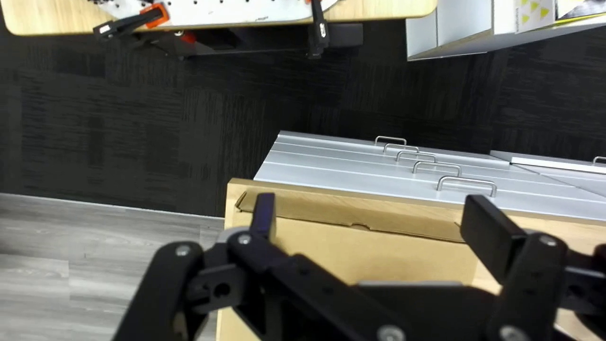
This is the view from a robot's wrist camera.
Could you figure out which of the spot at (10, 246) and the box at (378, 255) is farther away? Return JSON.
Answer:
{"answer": "spot at (10, 246)"}
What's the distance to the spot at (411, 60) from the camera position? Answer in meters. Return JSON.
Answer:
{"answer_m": 1.32}
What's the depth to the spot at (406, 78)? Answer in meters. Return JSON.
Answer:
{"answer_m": 1.34}
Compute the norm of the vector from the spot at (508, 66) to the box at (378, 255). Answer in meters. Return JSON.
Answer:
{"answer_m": 1.23}
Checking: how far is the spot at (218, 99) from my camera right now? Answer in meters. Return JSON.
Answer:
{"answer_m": 1.35}
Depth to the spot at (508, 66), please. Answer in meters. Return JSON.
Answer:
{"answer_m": 1.33}
